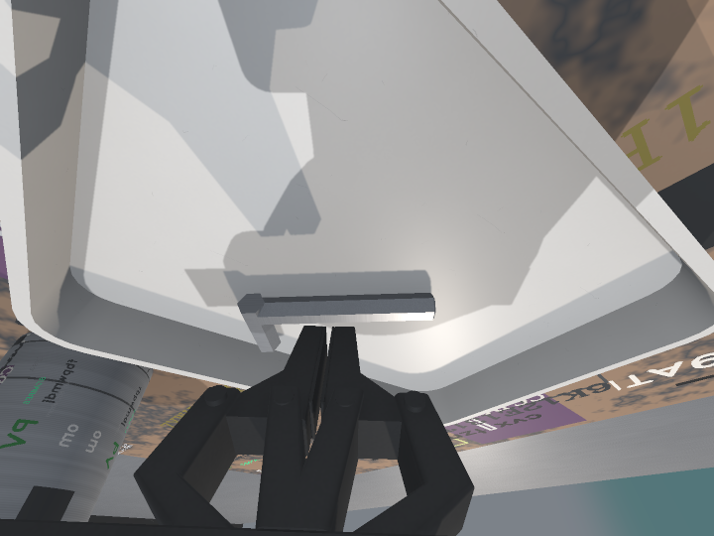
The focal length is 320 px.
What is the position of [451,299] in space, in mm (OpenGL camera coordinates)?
(35, -12, -118)

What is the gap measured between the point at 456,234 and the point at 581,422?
9.23 inches

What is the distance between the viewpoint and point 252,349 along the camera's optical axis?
13.8cm

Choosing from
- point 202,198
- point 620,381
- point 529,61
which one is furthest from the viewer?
point 620,381

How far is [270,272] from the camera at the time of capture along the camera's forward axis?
0.11 meters

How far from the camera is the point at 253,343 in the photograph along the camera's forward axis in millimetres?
140

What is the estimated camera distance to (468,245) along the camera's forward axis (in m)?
0.10

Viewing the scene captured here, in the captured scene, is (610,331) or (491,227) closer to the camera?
(491,227)

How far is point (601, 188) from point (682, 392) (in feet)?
0.67

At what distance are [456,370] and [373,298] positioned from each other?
8.0cm

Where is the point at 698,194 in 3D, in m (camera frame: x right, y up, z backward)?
(0.095, 0.021, -0.089)

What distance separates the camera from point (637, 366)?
169 mm

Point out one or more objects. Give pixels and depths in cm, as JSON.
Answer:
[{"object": "hex key", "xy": [329, 312], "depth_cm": 11.0}, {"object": "tray", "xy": [328, 194], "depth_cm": 8.3}]

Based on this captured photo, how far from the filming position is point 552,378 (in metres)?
0.13

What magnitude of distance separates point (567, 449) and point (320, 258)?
334 millimetres

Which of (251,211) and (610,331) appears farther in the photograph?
(610,331)

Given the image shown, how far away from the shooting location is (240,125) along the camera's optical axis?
0.07 meters

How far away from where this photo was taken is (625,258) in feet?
0.34
